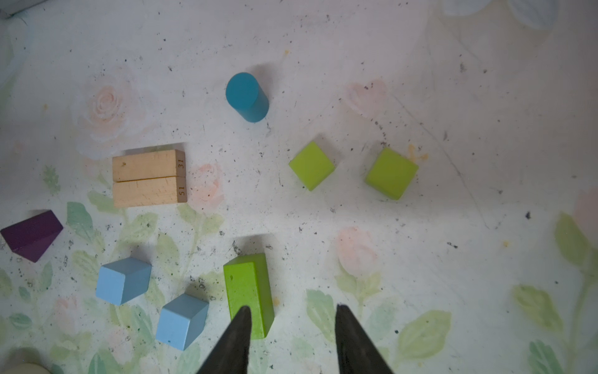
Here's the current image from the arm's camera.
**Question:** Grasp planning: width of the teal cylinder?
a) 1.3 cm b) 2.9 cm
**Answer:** b

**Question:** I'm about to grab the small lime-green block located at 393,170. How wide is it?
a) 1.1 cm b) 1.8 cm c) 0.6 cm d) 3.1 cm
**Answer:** d

